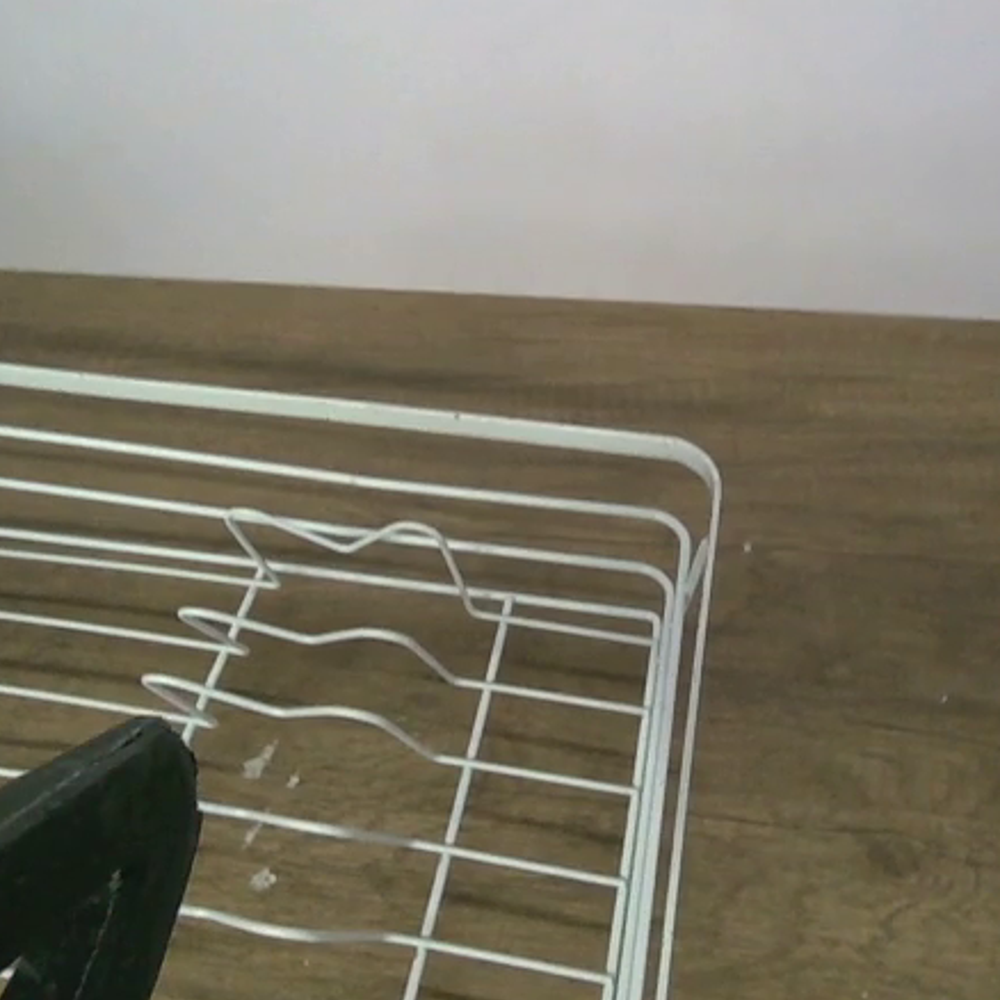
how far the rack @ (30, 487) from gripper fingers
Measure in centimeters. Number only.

44.8

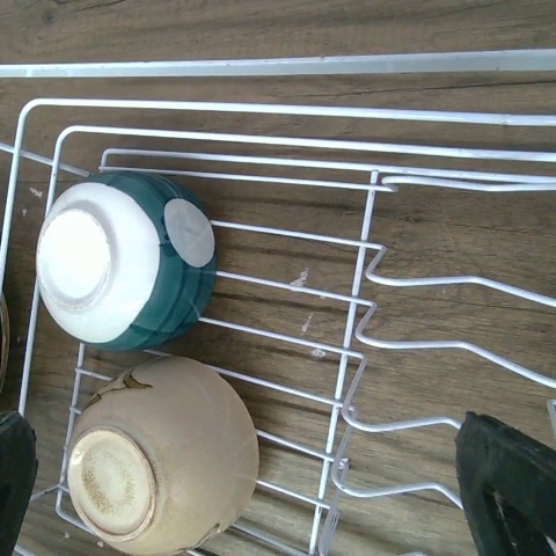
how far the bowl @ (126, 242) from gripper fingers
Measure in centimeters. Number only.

16.5

